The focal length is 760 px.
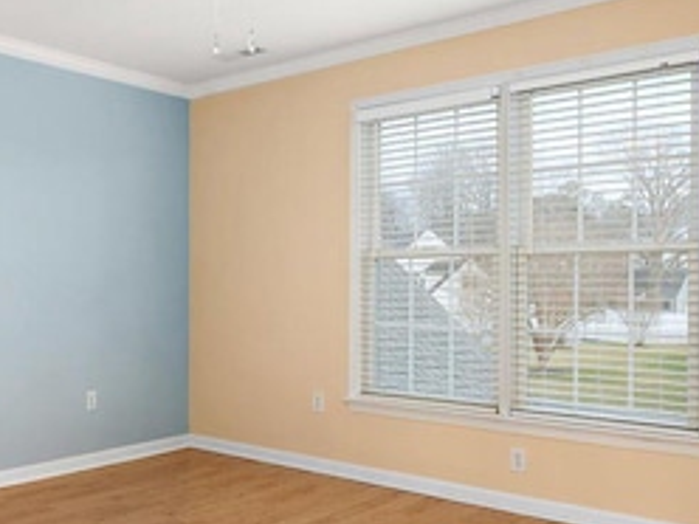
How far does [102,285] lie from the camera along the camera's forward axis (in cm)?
485

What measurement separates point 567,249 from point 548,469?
1.13m

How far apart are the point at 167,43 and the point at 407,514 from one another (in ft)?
9.86

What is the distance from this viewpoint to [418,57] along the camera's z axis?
4.73 meters

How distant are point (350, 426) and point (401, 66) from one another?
2.20m

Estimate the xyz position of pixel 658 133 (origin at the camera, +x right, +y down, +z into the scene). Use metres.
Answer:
(1.37, -0.60, 4.14)

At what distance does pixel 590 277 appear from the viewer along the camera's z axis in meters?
4.26

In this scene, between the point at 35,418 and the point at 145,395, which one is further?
the point at 145,395

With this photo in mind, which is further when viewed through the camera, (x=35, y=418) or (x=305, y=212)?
(x=305, y=212)

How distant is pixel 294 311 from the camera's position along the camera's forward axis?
16.8 feet

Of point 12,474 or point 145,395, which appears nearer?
point 12,474

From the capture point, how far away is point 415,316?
15.7 ft

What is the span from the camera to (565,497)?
4.25m

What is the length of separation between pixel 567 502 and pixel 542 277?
1.15 m

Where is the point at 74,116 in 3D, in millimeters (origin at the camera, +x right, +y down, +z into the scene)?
(-1768, -941, 4660)

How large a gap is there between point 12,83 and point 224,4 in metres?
1.39

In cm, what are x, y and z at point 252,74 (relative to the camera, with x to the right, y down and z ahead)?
(-70, -128, 524)

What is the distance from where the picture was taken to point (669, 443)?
4003mm

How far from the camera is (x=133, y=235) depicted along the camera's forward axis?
5.10 m

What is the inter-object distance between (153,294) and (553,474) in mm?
2701

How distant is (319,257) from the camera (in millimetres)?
5039
